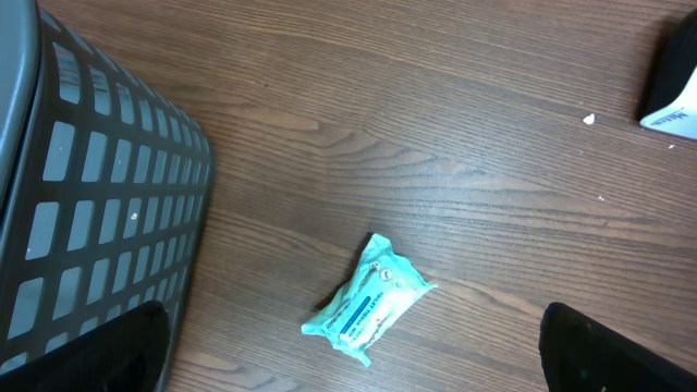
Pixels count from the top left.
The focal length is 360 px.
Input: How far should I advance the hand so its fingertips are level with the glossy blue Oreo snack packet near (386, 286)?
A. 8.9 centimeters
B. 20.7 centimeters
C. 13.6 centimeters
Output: B
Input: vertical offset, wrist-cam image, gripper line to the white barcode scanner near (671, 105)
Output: up by 0.7 centimeters
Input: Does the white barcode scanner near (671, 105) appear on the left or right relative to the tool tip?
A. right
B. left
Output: A
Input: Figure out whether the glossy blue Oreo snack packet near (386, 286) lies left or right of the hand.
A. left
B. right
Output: B
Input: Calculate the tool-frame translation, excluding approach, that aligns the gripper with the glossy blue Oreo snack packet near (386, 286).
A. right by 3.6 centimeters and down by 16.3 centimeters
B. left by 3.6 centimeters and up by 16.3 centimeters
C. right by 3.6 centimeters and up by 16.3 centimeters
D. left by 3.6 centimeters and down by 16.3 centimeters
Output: A
